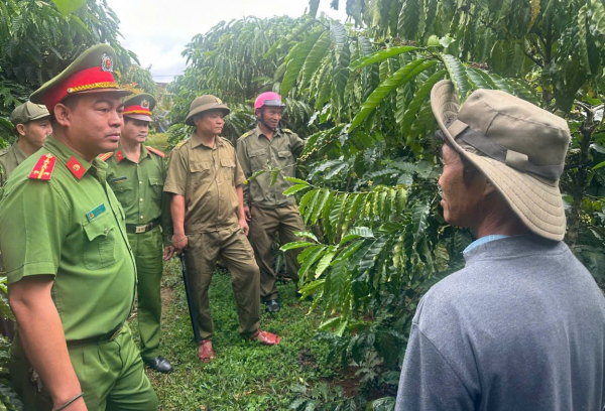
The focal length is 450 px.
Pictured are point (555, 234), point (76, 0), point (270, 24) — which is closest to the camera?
point (76, 0)

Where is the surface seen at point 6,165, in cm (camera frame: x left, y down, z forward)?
(229, -31, 346)

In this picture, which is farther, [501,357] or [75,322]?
[75,322]

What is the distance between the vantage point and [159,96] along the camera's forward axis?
15695 millimetres

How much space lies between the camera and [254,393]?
324cm

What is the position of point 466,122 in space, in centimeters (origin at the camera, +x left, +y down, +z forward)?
(-39, -20, 108)

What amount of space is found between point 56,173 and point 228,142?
8.61 ft

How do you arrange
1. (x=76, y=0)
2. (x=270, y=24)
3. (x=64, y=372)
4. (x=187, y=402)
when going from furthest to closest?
(x=270, y=24) > (x=187, y=402) > (x=64, y=372) > (x=76, y=0)

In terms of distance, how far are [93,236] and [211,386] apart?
2000 millimetres

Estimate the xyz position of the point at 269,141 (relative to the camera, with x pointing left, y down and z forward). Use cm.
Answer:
(34, -67, 468)

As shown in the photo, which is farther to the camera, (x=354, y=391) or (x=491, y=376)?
(x=354, y=391)

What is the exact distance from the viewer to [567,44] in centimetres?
155

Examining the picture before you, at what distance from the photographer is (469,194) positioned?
1.08 m

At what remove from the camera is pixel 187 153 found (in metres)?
3.79

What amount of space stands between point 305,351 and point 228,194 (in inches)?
58.5

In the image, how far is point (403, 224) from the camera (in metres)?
1.85

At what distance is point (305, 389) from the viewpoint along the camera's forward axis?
10.3 ft

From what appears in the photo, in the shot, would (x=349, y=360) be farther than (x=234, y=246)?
No

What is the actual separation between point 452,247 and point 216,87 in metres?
4.68

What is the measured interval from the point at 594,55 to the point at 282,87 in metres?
1.04

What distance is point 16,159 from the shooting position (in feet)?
11.6

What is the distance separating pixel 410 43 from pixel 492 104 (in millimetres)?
1010

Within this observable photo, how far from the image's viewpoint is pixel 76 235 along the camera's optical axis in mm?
1713
